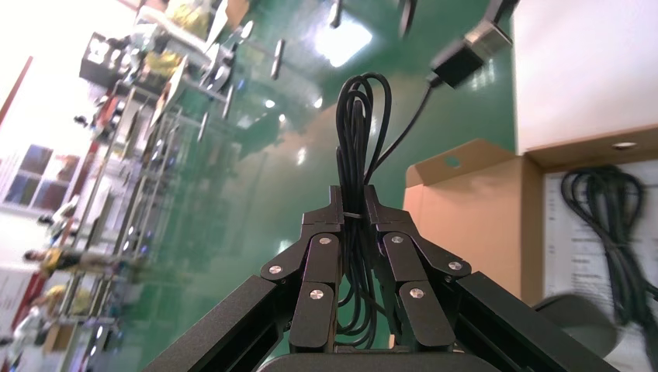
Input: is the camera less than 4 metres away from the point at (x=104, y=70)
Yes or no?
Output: Yes
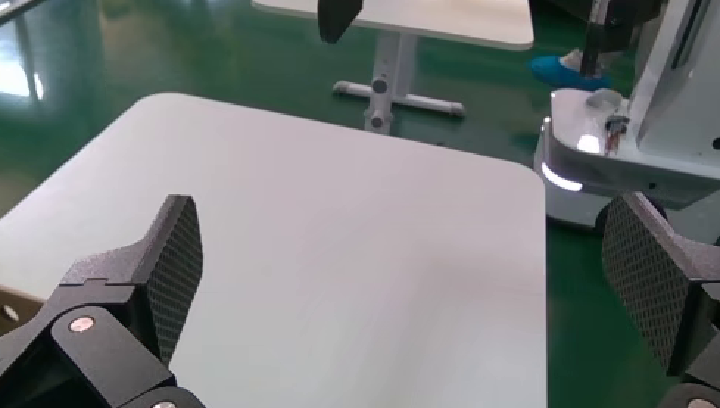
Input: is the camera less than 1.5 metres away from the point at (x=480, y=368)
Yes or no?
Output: Yes
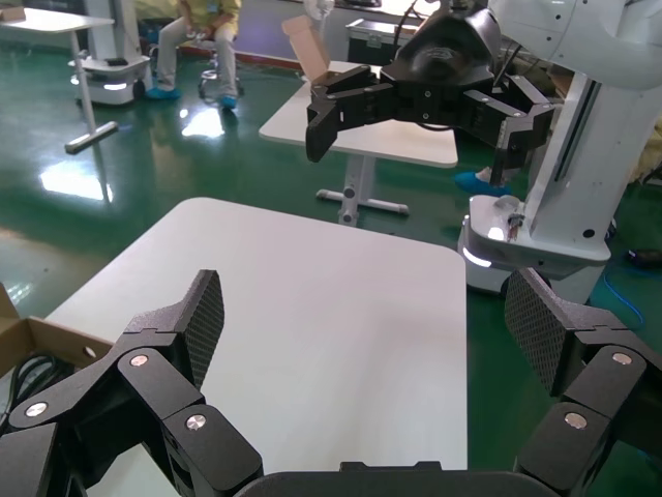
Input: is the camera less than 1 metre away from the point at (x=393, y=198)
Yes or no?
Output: No
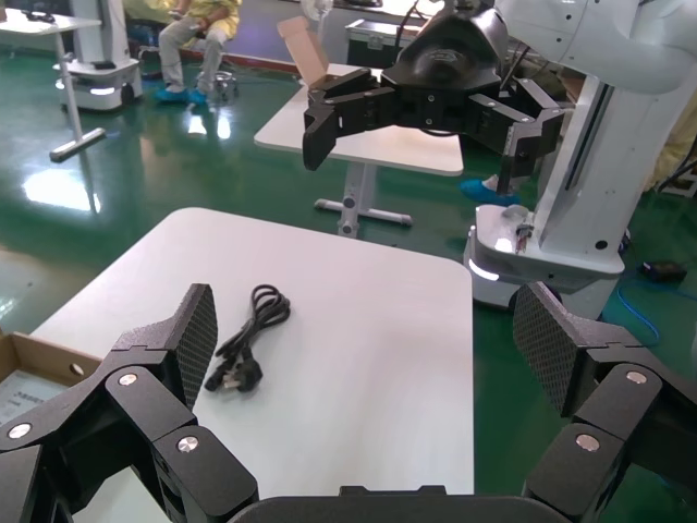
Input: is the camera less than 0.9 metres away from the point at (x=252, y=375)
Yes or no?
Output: Yes
